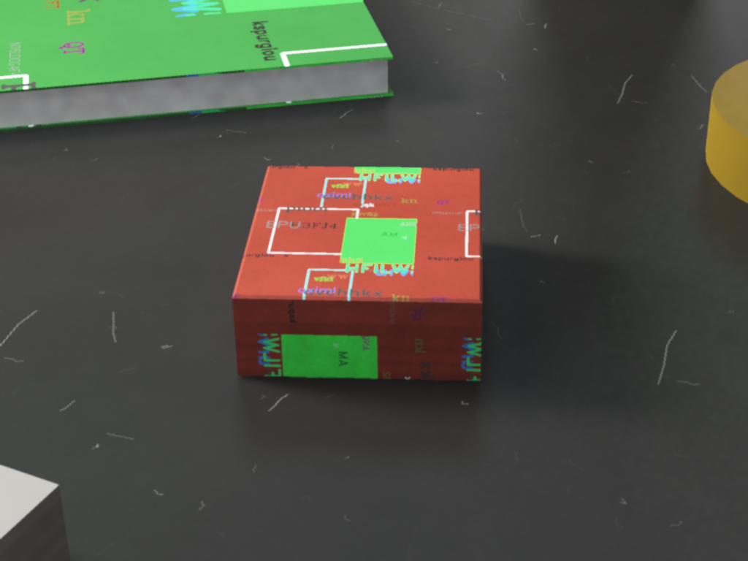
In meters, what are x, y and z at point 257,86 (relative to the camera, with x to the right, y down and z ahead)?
(-0.047, -0.078, 0.602)

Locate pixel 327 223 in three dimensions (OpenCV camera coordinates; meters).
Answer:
(-0.014, -0.018, 0.461)

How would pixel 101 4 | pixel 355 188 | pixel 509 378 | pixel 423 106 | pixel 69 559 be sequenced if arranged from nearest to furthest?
pixel 69 559, pixel 509 378, pixel 355 188, pixel 423 106, pixel 101 4

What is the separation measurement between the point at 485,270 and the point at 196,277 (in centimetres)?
9.5

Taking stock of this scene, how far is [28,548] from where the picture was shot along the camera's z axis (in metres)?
0.350

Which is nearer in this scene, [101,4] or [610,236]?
[610,236]

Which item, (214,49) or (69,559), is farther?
(214,49)

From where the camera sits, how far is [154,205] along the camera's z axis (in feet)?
1.749

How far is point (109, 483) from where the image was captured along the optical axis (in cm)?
39.7

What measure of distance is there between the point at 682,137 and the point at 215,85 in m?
0.186

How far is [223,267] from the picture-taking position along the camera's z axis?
0.494 m

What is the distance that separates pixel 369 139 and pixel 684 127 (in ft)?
0.404

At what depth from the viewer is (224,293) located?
0.480 metres

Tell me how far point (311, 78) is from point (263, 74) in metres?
0.020

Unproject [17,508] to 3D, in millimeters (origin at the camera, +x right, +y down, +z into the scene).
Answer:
(-83, 53, 349)

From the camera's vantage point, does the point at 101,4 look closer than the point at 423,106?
No

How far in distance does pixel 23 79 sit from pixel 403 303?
23.9cm

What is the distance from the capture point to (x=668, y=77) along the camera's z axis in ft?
2.053

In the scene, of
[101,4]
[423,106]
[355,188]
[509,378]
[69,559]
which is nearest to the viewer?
[69,559]

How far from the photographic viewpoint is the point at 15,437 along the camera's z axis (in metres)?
0.415

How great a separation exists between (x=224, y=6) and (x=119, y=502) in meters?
0.321

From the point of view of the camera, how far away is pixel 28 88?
1.910 feet

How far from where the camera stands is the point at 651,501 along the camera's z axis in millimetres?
387
